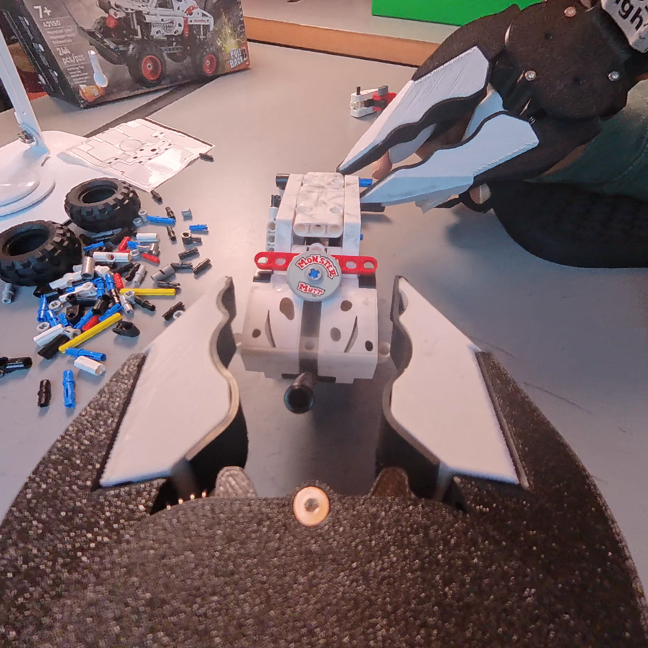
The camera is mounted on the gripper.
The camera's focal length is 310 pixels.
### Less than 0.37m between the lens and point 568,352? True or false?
True.

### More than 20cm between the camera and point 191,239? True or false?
True.

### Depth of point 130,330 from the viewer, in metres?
0.199m.

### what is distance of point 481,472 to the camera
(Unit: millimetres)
63mm.

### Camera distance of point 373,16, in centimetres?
56.3cm.

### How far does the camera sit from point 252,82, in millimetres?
459mm.

